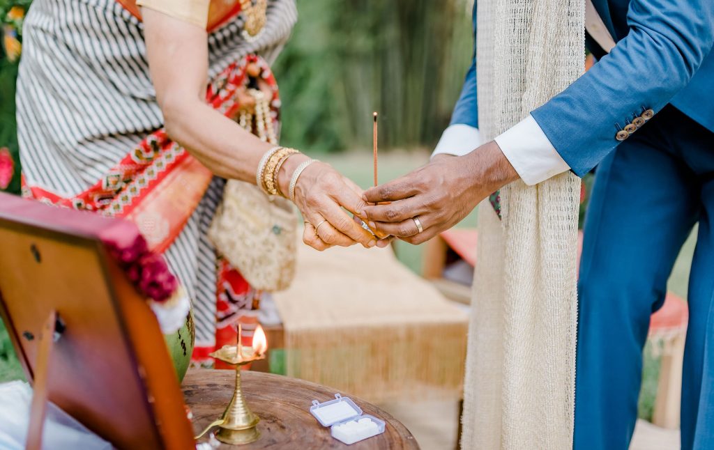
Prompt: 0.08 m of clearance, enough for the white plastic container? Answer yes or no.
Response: yes

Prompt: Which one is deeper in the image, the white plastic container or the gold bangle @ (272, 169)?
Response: gold bangle

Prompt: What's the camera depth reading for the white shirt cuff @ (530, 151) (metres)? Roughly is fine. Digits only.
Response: 1.3

